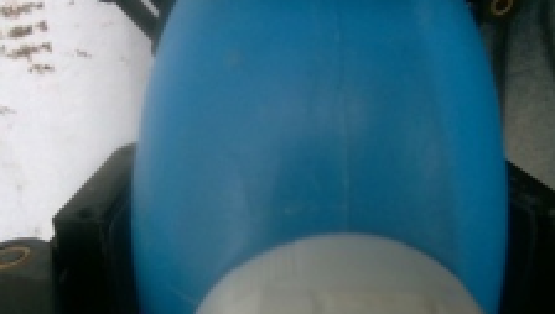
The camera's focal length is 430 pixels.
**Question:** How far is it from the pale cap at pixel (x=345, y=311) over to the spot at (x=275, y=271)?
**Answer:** ~1 centimeter.

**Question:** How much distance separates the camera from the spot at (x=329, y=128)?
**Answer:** ~7 centimeters.

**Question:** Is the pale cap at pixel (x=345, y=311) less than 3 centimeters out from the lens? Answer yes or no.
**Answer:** No.

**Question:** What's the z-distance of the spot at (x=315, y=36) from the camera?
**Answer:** ~7 centimeters.

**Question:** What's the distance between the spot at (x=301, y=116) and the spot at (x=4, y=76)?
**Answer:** ~24 centimeters.

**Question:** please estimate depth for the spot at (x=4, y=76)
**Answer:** ~24 centimeters.

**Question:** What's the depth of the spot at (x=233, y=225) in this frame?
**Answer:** ~7 centimeters.

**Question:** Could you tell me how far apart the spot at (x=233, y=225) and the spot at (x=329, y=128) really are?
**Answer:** ~2 centimeters.

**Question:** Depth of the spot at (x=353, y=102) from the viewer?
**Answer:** ~7 centimeters.

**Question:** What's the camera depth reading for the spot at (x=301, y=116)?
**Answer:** ~7 centimeters.

